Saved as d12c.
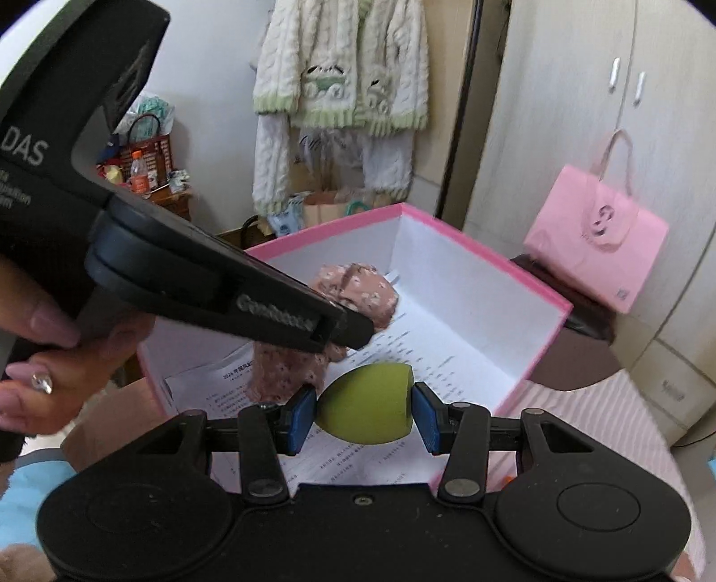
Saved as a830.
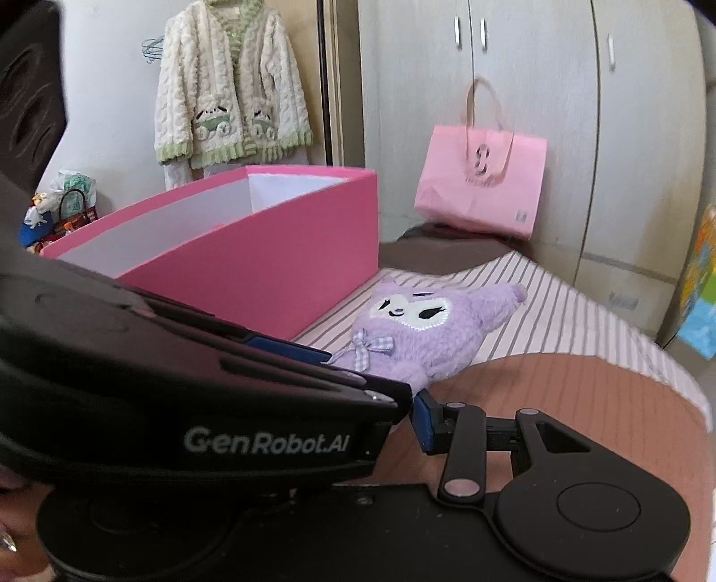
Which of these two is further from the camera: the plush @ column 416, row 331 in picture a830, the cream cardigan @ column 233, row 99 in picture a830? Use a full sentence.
Out of the plush @ column 416, row 331 in picture a830 and the cream cardigan @ column 233, row 99 in picture a830, the one further from the camera is the cream cardigan.

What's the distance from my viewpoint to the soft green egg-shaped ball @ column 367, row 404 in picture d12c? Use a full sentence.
From the look of it, the soft green egg-shaped ball @ column 367, row 404 in picture d12c is 13.1 cm from the camera.

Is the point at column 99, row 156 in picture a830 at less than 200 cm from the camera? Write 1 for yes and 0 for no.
1

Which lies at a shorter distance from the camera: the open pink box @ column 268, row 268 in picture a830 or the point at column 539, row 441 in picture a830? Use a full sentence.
Of the open pink box @ column 268, row 268 in picture a830 and the point at column 539, row 441 in picture a830, the one in front from the camera's view is the point at column 539, row 441 in picture a830.

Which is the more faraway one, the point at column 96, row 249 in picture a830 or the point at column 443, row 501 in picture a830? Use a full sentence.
Of the point at column 96, row 249 in picture a830 and the point at column 443, row 501 in picture a830, the more remote from the camera is the point at column 96, row 249 in picture a830.

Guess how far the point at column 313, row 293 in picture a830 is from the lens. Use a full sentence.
The distance from the camera to the point at column 313, row 293 in picture a830 is 27.4 cm.

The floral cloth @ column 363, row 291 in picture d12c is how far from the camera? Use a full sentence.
From the look of it, the floral cloth @ column 363, row 291 in picture d12c is 18.2 cm from the camera.

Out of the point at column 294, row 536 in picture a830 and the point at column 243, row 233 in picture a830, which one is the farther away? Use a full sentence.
Of the point at column 294, row 536 in picture a830 and the point at column 243, row 233 in picture a830, the more distant from the viewpoint is the point at column 243, row 233 in picture a830.

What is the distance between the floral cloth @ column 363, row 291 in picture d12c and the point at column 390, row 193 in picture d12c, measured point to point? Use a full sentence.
A straight line from the floral cloth @ column 363, row 291 in picture d12c to the point at column 390, row 193 in picture d12c would be 112.7 cm long.

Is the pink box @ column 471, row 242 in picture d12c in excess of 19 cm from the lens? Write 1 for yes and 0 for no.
1

